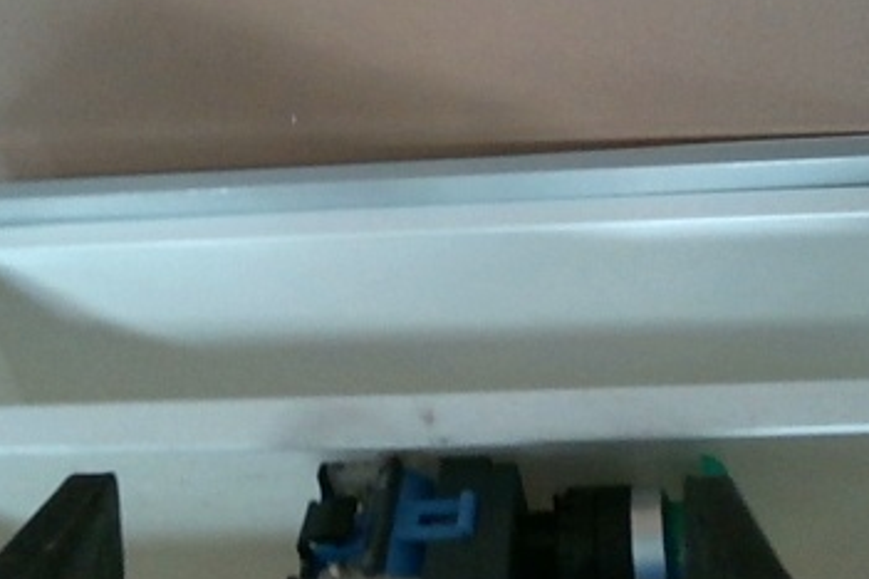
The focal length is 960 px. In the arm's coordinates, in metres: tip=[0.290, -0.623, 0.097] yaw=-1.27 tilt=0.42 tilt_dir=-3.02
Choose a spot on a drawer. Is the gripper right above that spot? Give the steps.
Drawer: at (456, 308)
Going straight down, the gripper lands at: (403, 531)
Offset right in the picture ≈ 0.003 m
Offset up in the picture ≈ -0.015 m (measured in the arm's xy plane; from this camera angle, the point appears above the landing spot)
Picture right, in the arm's axes = (cos(yaw), sin(yaw)) = (cos(-1.27), sin(-1.27)) = (0.296, -0.955)
Picture up, in the arm's axes = (-sin(yaw), cos(yaw)) = (0.955, 0.296)
Move = offset right × picture right + offset up × picture up = 0.003 × (0.296, -0.955) + (-0.015) × (0.955, 0.296) = (-0.013, -0.007) m
New position = tip + move = (0.290, -0.623) + (-0.013, -0.007) = (0.277, -0.630) m
Length of the move = √((-0.013)² + (-0.007)²) = 0.015 m
Lined up (within 0.02 m)? 0.015 < 0.02, so yes
